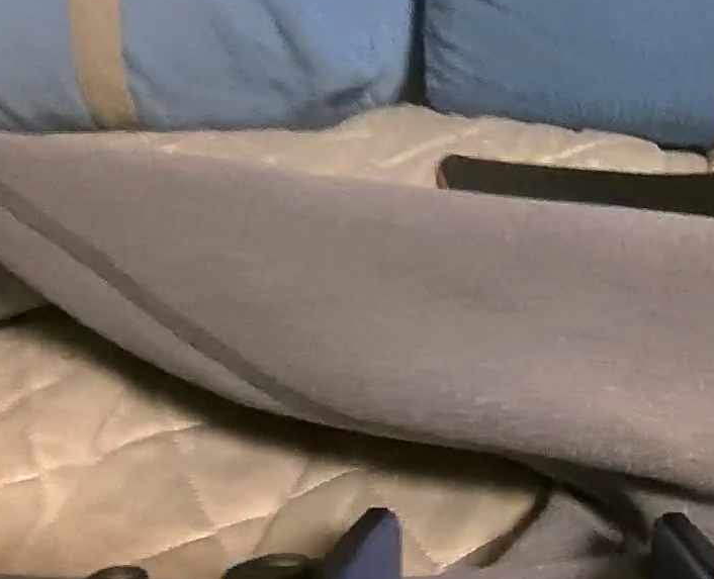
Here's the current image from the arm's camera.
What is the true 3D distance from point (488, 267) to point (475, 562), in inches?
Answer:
2.9 in.
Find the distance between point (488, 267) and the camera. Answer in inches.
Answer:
6.4 in.
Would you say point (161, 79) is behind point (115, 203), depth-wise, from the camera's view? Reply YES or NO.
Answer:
YES.
